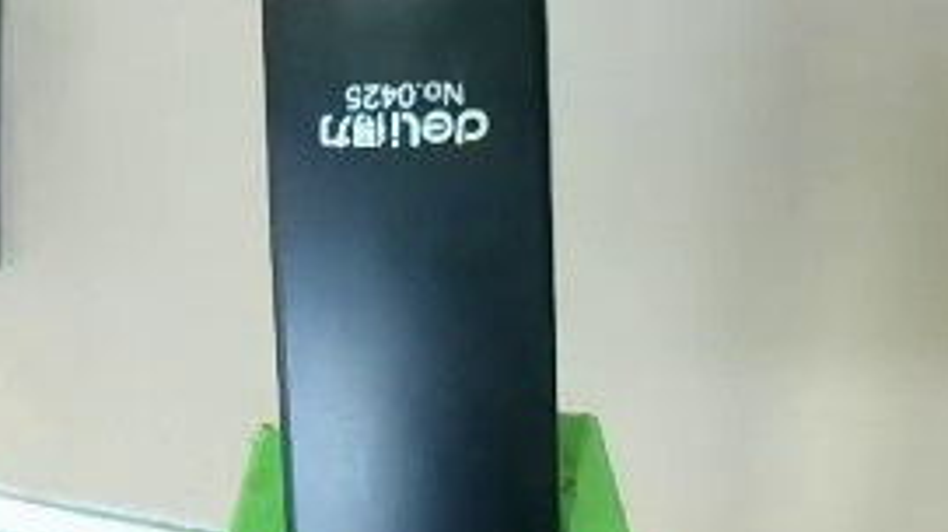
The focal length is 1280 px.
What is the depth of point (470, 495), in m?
0.13
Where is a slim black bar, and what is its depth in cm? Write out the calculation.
Position in the image: (411, 236)
Edges: (289, 455), (555, 446)
Size in the image = sqrt((555 - 289)^2 + (455 - 446)^2) = 266 px
Real size: about 2.7 cm
Distance = focal length * real size / size in the image = 1280 * 2.7 / 266 = 13.0 cm
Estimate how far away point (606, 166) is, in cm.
34.0
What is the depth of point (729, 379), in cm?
34.4
